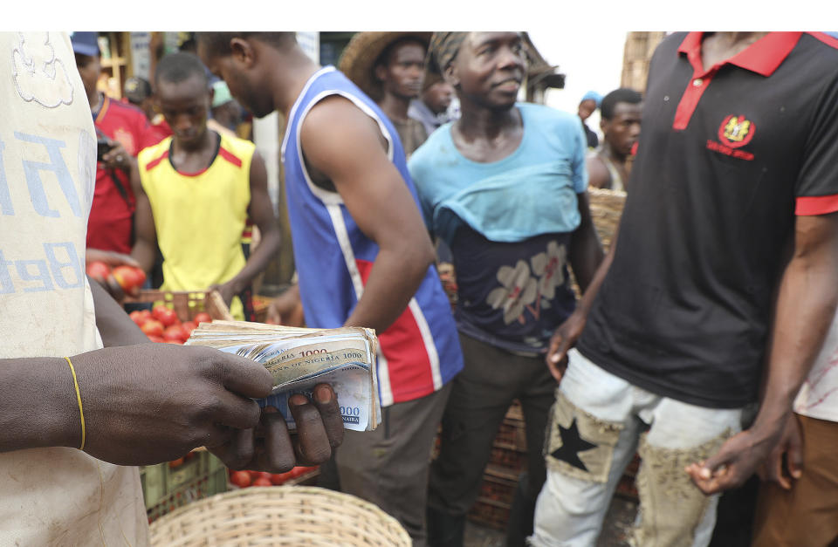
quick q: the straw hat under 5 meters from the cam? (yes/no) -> Yes.
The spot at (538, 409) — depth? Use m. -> 1.48 meters.
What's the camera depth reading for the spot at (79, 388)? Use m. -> 0.65 meters.
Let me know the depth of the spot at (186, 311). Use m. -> 1.56 meters.
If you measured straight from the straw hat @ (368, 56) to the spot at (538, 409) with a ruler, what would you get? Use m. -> 1.11 meters.
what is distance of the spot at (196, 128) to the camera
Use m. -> 1.77 meters.
